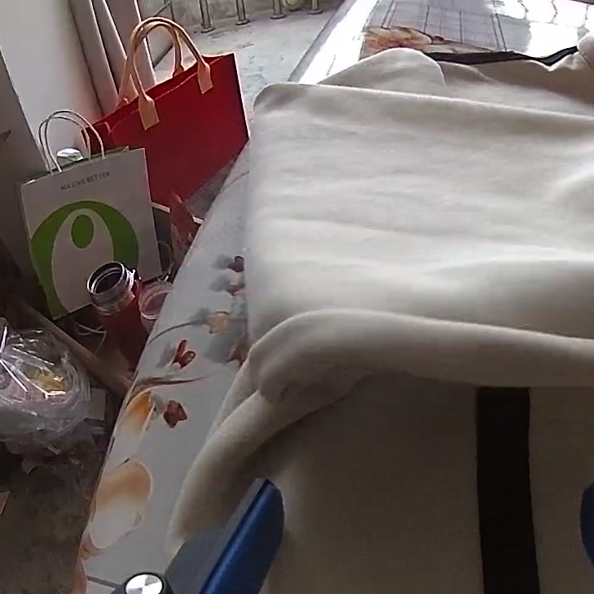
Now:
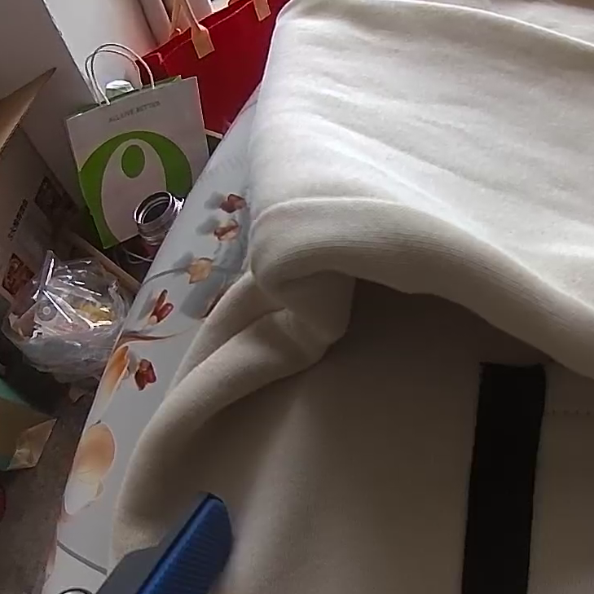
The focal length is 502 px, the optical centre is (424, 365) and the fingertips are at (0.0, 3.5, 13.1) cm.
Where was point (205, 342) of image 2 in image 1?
[245, 381]
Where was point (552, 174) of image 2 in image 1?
[493, 215]
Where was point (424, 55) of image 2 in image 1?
[377, 135]
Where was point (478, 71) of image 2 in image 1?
[426, 144]
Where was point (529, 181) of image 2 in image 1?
[471, 223]
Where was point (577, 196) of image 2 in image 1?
[520, 229]
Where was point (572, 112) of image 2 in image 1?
[514, 167]
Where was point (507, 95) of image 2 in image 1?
[451, 161]
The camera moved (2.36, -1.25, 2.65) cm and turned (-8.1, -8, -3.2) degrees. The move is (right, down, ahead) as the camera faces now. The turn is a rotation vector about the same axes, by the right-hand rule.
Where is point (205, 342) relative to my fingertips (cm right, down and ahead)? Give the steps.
In image 1: (245, 381)
Lens distortion: large, but it has little effect on this depth
With the camera's turn undone = (245, 381) rotated by (8.1, 8, 3.2) degrees = (321, 303)
Disparity in x = 321 − 205 = 116 px
Pixels from centre = 321 − 424 = -103 px
Depth = (focal length × move right − pixels from centre × move ahead) ÷ disparity = (502 × 2.36 − (-103) × 2.65) ÷ 116 = (1184.72 − (-272.95)) ÷ 116 = 1457.67 ÷ 116 = 12.6 cm
Right of the camera ≈ -5.9 cm
Down from the camera ≈ -0.6 cm
Offset = (right, down, depth) − fingertips = (-5.9, -0.6, 12.6) − (0.0, 3.5, 13.1) = (-5.9, -4.1, -0.5) cm
Between the fingers? no
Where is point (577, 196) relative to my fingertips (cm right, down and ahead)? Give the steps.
In image 1: (520, 229)
Lens distortion: too large to triangulate
Estimated depth ≈ 13.6 cm
Right of the camera ≈ 4.4 cm
Down from the camera ≈ -4.9 cm
Offset = (right, down, depth) − fingertips = (4.4, -4.9, 13.6) − (0.0, 3.5, 13.1) = (4.4, -8.4, 0.5) cm
Between the fingers? no
